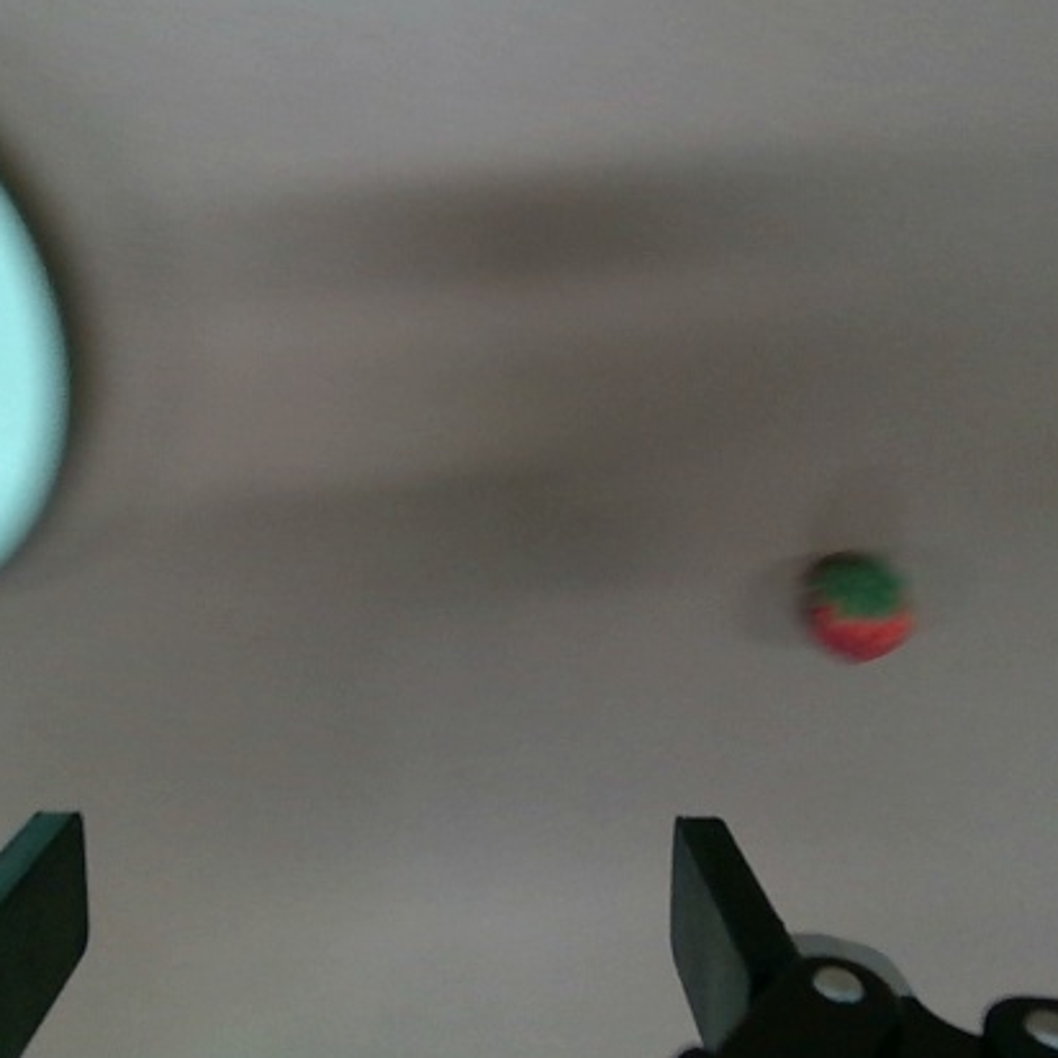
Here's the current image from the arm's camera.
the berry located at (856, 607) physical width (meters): 0.032
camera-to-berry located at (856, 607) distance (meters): 0.315
